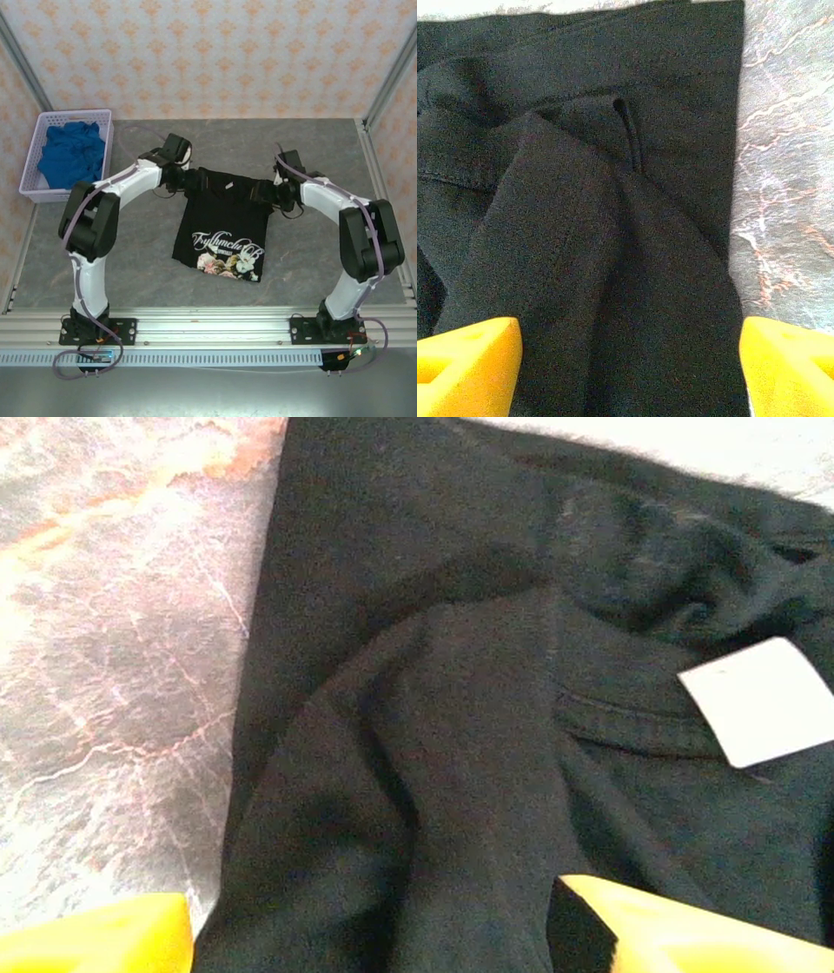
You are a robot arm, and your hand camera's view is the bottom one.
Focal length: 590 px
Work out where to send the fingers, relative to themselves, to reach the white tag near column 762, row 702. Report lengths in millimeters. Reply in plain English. The white tag near column 762, row 702 is 96 millimetres right, 8 millimetres up and 58 millimetres forward.
